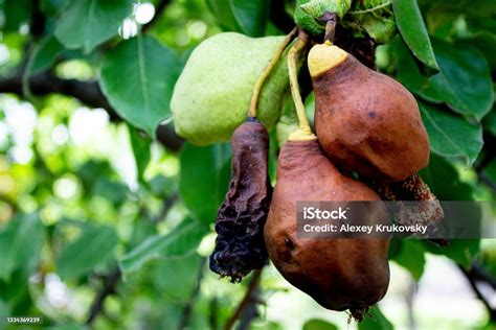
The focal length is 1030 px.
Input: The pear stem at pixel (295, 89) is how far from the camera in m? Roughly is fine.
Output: around 0.46 metres
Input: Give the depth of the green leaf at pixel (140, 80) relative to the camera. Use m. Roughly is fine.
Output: around 0.58 metres
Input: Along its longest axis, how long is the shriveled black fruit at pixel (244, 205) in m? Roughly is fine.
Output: around 0.07 metres
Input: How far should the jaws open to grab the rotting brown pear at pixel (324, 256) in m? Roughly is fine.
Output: around 0.05 metres
